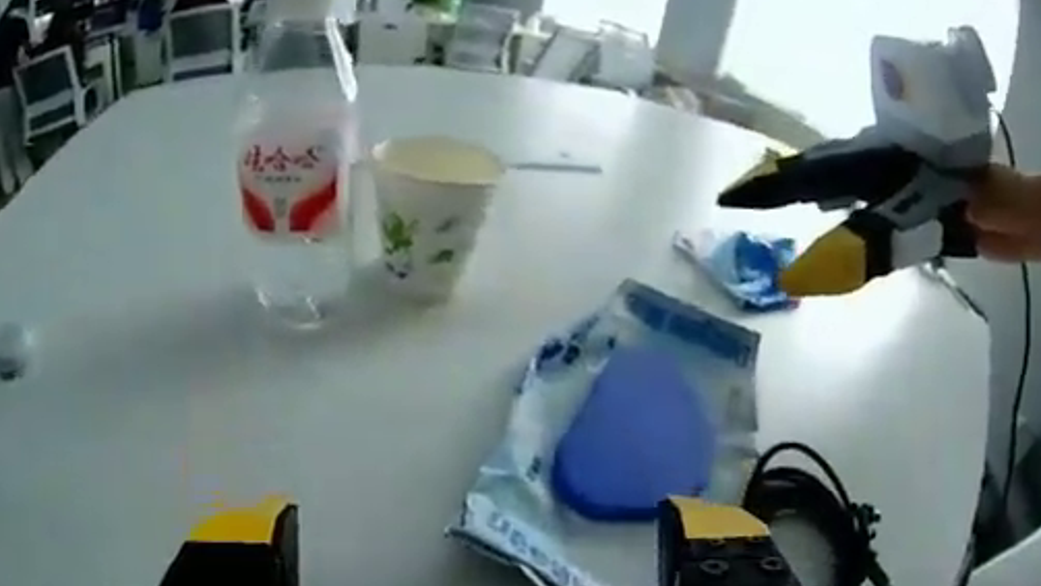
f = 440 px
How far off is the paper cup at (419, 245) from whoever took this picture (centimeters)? 22.8
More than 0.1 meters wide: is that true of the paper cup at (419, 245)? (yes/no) no
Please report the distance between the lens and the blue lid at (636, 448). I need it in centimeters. 18.7
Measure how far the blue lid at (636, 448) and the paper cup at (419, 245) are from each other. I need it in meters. 0.149
